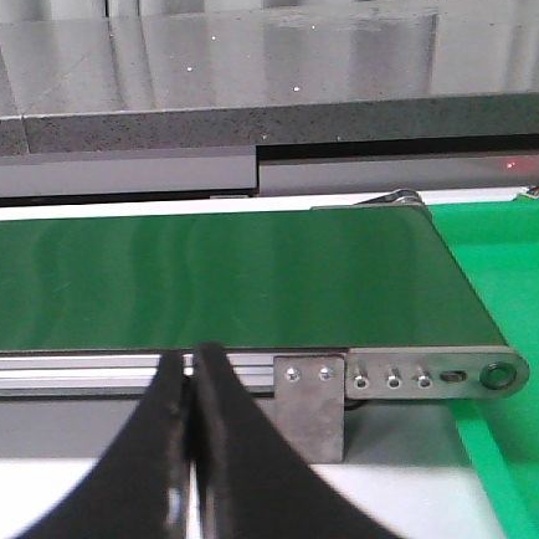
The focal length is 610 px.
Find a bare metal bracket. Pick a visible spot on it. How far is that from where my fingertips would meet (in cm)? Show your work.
Where the fingertips would meet: at (201, 394), depth ≈ 11.7 cm
Bare metal bracket: at (307, 383), depth ≈ 29.7 cm
Ahead = object depth − fingertip depth = 29.7 − 11.7 = 18.0 cm
Right of the fingertips ≈ 5.6 cm
Down from the fingertips ≈ 4.4 cm
Total distance = √(ahead² + right² + down²) = √(18.0² + 5.6² + 4.4²) = 19.4 cm
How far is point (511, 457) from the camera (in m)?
0.31
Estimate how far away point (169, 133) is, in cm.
58.1
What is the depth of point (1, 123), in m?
0.58
